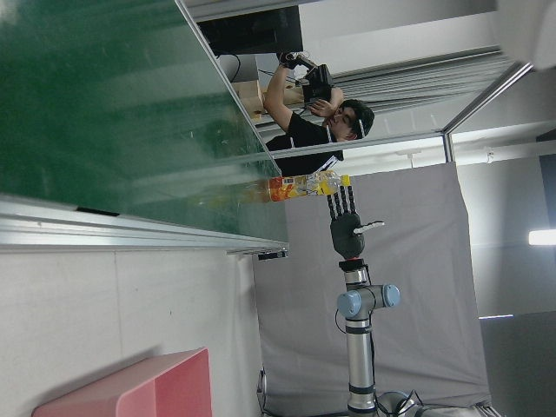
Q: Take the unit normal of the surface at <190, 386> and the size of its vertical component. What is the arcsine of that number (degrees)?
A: 1°
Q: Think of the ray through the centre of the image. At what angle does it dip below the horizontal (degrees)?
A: 5°
